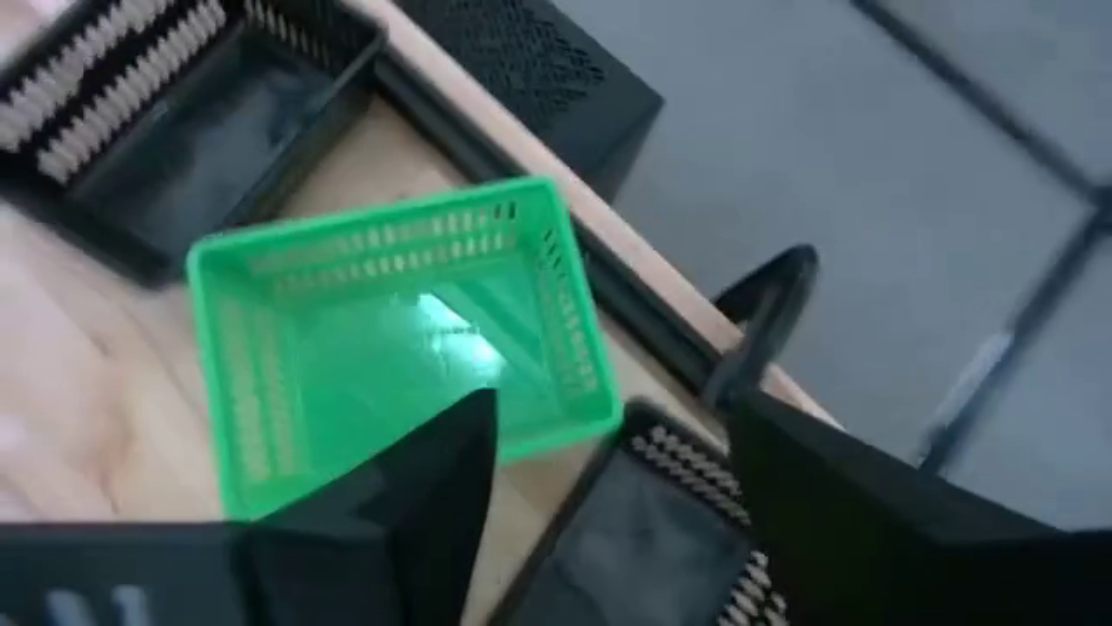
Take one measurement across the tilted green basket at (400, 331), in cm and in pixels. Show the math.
Real size ≈ 15.1 cm
Edges: (206, 384), (591, 297)
Size in the image = sqrt((591 - 206)^2 + (384 - 297)^2) = 395 px
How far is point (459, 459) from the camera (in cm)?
7.8
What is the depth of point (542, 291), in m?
0.282
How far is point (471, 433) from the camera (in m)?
0.084
